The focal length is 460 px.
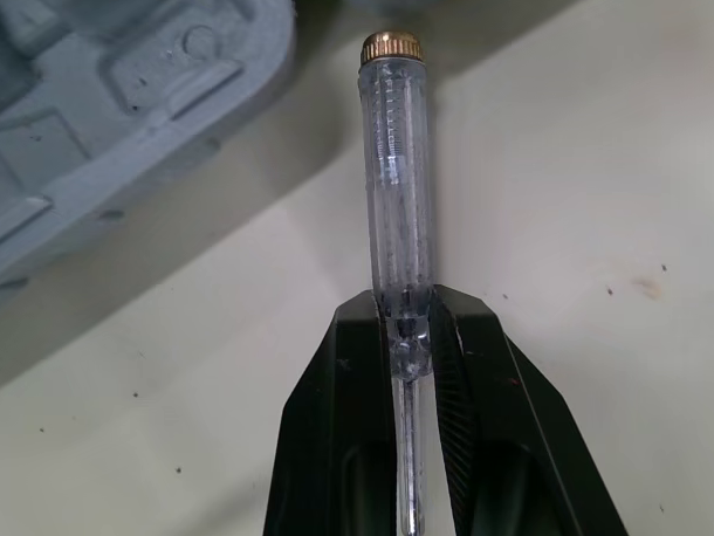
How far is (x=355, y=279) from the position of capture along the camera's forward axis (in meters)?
0.101

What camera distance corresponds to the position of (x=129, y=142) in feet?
0.284

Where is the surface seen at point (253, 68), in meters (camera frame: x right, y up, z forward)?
(-0.019, 0.037, 0.086)

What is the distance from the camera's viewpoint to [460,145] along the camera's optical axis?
0.321 ft

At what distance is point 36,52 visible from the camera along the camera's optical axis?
0.092 meters

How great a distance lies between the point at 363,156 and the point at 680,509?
4.23 inches

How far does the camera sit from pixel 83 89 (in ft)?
0.300

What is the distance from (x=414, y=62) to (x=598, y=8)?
0.137 ft

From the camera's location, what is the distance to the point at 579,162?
99 millimetres

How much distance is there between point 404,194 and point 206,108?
0.042 meters

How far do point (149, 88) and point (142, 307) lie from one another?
0.153ft

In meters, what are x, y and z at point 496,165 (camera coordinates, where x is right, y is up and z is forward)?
(0.030, 0.022, 0.099)

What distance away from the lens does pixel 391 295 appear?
100 millimetres

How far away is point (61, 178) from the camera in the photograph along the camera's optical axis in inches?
3.52

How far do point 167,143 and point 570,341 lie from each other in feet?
0.307

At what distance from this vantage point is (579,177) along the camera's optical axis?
9.9cm

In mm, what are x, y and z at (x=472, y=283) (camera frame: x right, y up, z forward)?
(25, -3, 101)

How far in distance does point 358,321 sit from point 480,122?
0.164ft
